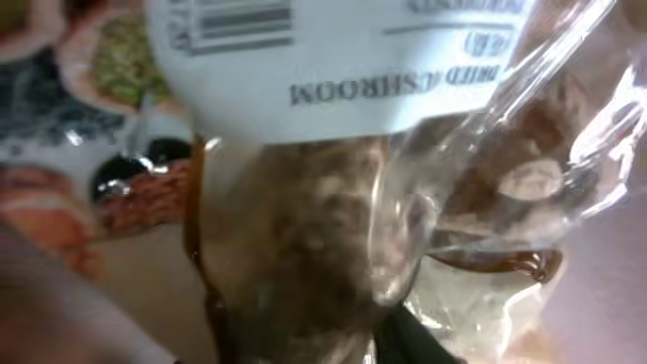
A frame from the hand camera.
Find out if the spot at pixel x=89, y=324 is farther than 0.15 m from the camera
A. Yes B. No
B. No

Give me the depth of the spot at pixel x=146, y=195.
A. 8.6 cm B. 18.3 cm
A. 8.6 cm

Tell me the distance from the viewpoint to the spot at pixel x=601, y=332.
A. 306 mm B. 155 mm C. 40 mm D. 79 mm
B. 155 mm

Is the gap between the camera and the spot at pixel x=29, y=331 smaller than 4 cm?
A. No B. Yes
A. No

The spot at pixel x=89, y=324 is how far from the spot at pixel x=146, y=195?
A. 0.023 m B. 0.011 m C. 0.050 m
C. 0.050 m

